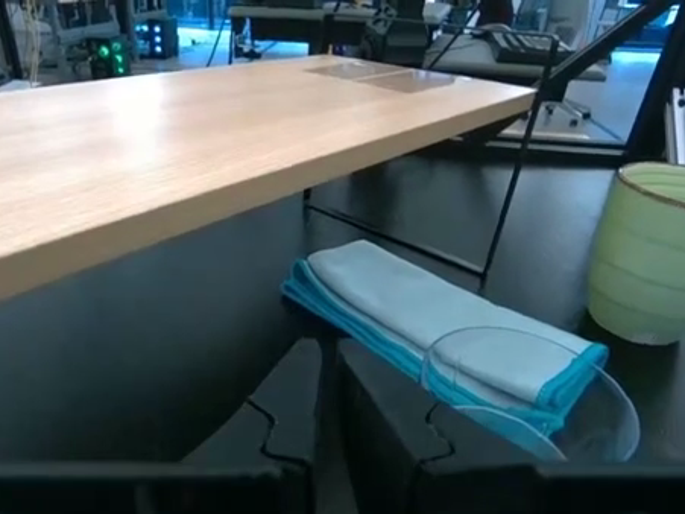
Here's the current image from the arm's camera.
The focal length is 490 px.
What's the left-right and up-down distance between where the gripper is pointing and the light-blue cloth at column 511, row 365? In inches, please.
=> It needs 4.7 inches to the right and 3.4 inches down.
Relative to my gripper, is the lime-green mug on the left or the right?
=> My answer: right.
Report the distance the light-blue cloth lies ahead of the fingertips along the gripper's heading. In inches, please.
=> Roughly 6.0 inches ahead of the tips.
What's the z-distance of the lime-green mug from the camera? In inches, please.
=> Estimated at 11.4 inches.
